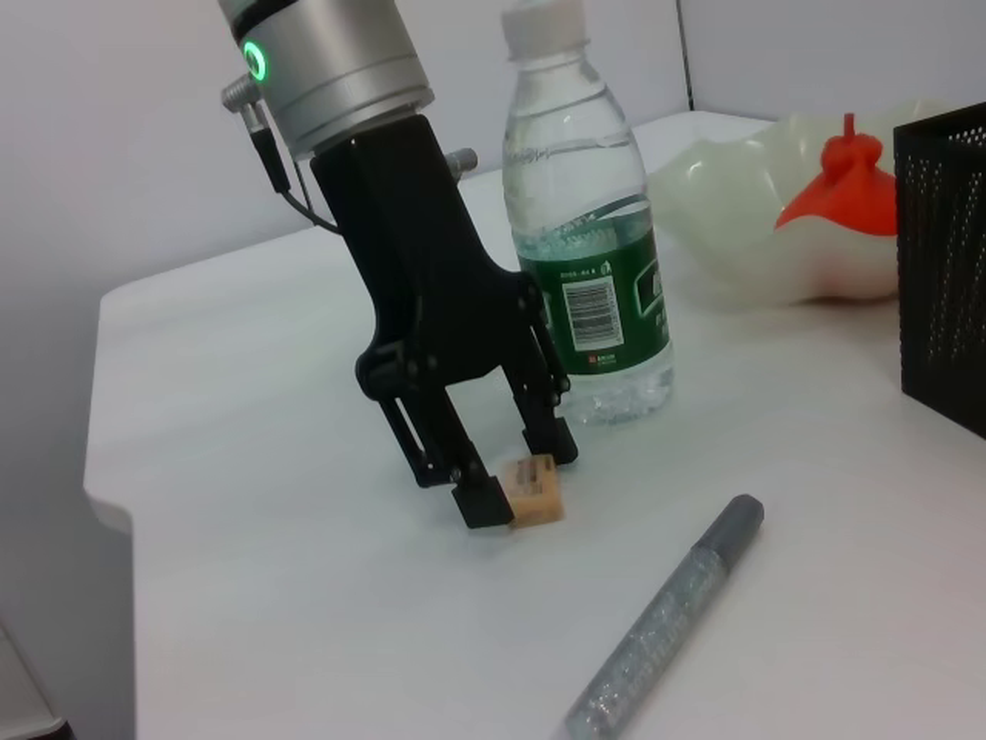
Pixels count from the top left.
What does the tan eraser measure across?
0.021 m.
Find the distance between the upright bottle and the camera.
0.377 m.
how far away is the tan eraser from the camera in this shot
0.359 m.
